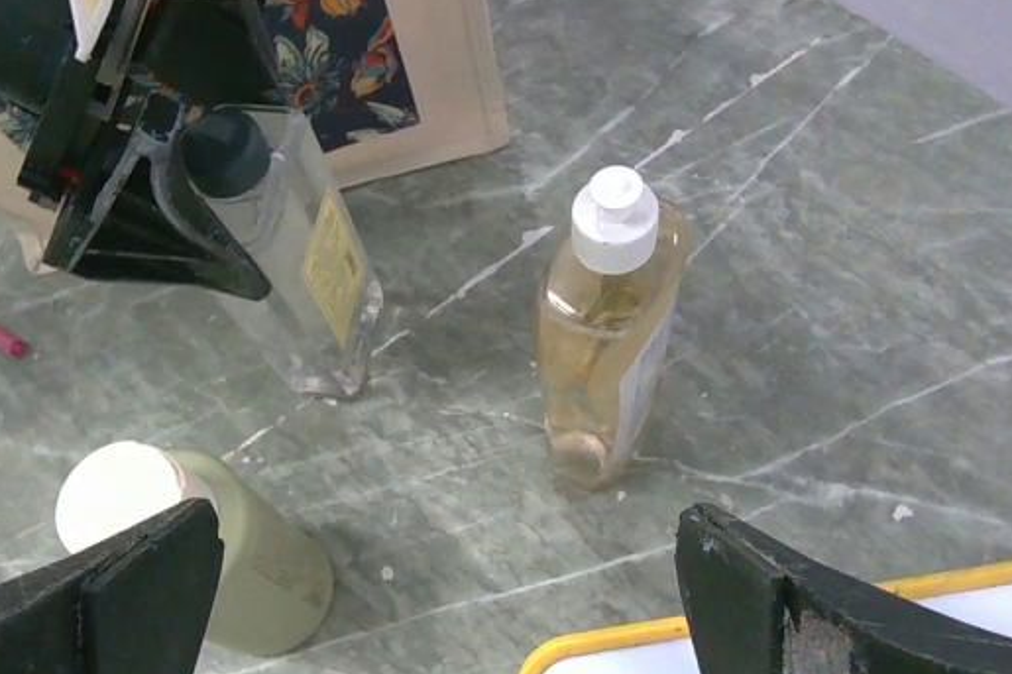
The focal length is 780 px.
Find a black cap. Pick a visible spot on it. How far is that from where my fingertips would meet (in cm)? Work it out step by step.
Where the fingertips would meet: at (460, 510), depth ≈ 14.9 cm
Black cap: at (223, 144), depth ≈ 30.6 cm
Ahead = object depth - fingertip depth = 30.6 - 14.9 = 15.7 cm
Right of the fingertips ≈ -9.8 cm
Down from the fingertips ≈ -12.8 cm
Straight-line distance = sqrt(ahead^2 + right^2 + down^2) = sqrt(15.7^2 + (-9.8)^2 + (-12.8)^2) = 22.5 cm
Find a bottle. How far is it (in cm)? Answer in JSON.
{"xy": [612, 280], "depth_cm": 28.0}
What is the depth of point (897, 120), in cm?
49.0
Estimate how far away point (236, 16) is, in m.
0.295
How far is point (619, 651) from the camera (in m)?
0.248
